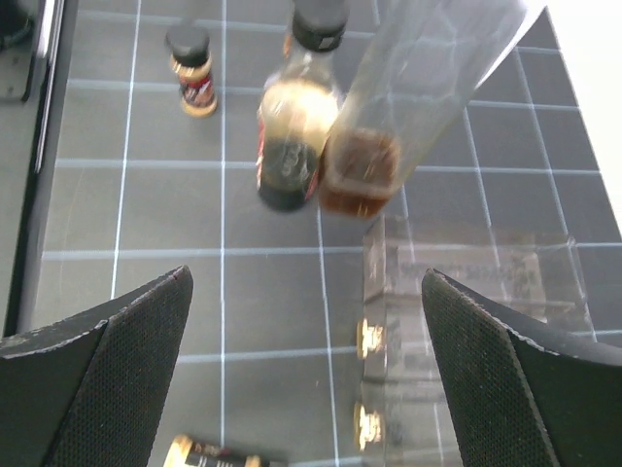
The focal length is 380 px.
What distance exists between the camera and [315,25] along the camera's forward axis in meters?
0.208

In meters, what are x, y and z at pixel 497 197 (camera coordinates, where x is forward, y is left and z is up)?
(0.487, -0.237, 0.045)

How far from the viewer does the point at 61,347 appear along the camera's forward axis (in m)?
0.074

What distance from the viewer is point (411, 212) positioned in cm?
46.1

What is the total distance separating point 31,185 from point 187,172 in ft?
0.529

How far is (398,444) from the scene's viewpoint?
379 millimetres

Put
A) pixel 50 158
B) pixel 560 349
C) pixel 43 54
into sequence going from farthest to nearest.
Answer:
pixel 43 54 > pixel 50 158 > pixel 560 349

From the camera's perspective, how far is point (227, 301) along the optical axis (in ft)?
1.300

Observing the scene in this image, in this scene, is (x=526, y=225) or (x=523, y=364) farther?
(x=526, y=225)

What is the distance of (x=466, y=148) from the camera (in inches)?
19.80

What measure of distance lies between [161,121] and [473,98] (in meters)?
0.416

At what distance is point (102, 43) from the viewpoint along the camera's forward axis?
18.34 inches

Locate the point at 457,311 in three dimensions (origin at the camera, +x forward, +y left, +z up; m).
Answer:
(0.116, -0.044, -0.024)

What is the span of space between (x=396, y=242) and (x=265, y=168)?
0.595ft

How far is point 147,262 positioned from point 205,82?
0.659ft

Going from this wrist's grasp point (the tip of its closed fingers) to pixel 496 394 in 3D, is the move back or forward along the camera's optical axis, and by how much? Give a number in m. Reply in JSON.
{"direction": "back", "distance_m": 0.058}

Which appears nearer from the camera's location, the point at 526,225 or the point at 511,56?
the point at 526,225

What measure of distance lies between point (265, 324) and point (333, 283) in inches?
3.37

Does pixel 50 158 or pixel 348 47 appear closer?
pixel 50 158

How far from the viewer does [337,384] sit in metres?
0.388

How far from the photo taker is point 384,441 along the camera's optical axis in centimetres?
32.3

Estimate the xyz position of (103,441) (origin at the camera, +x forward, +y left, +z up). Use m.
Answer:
(0.088, 0.049, -0.049)

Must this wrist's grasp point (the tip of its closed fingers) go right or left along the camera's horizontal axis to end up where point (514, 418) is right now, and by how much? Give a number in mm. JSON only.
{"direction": "right", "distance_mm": 47}

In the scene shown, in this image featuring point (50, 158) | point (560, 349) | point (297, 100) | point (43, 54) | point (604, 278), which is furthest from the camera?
point (604, 278)

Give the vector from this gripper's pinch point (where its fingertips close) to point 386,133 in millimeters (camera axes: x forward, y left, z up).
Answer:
(80, -47, 78)

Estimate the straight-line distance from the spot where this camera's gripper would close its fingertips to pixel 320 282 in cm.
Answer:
27.1

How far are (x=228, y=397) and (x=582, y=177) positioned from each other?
53.3cm
